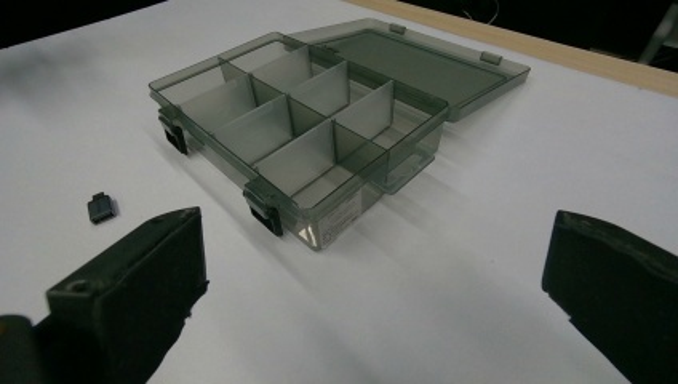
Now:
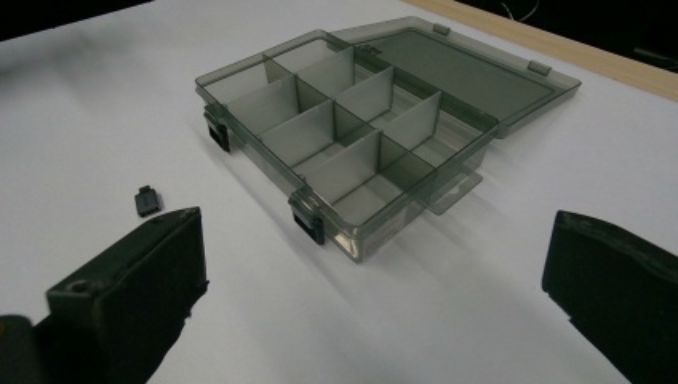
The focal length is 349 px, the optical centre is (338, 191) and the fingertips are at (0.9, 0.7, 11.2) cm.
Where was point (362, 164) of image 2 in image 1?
[318, 154]
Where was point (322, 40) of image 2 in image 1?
[277, 42]
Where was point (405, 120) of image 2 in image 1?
[358, 109]
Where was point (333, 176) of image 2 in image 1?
[288, 167]
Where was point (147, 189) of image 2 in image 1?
[101, 196]
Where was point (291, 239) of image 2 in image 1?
[250, 234]
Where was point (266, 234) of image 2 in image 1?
[224, 231]
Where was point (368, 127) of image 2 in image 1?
[321, 117]
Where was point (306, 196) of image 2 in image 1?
[259, 186]
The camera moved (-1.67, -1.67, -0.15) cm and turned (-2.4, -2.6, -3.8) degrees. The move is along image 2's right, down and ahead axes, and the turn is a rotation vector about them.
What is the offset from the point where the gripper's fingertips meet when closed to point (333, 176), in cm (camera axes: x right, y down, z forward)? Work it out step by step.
Match in image 1: (288, 167)
Lens distortion: small
Corrected for the turn = (288, 167) rotated by (2.4, 2.6, 3.8) degrees = (306, 150)
Parallax in x = 306 - 333 = -27 px
Pixels from centre = 306 - 338 = -32 px
Depth = (focal length * move right - pixels from centre * move ahead) / parallax = (349 * (-1.67) - (-32) * (-0.15)) / (-27) = (-582.83 - 4.8) / (-27) = -587.63 / (-27) = 21.8 cm
Right of the camera = (x - centre x) * depth / focal length = (333 - 338) * 21.8 / 349 = -0.3 cm
Down from the camera = (y - centre y) * depth / focal length = (176 - 191) * 21.8 / 349 = -0.9 cm
Offset = (right, down, depth) - fingertips = (-0.3, -0.9, 21.8) - (0.9, 0.7, 11.2) = (-1.2, -1.6, 10.6) cm
Between the fingers? no
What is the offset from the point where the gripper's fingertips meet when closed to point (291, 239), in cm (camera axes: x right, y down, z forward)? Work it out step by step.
Match in image 1: (250, 234)
Lens distortion: small
Corrected for the turn = (250, 234) rotated by (2.4, 2.6, 3.8) degrees = (265, 214)
Parallax in x = 265 - 291 = -26 px
Pixels from centre = 265 - 338 = -73 px
Depth = (focal length * move right - pixels from centre * move ahead) / parallax = (349 * (-1.67) - (-73) * (-0.15)) / (-26) = (-582.83 - 10.95) / (-26) = -593.78 / (-26) = 22.8 cm
Right of the camera = (x - centre x) * depth / focal length = (291 - 338) * 22.8 / 349 = -3.1 cm
Down from the camera = (y - centre y) * depth / focal length = (239 - 191) * 22.8 / 349 = 3.1 cm
Offset = (right, down, depth) - fingertips = (-3.1, 3.1, 22.8) - (0.9, 0.7, 11.2) = (-4.0, 2.4, 11.6) cm
Between the fingers? no
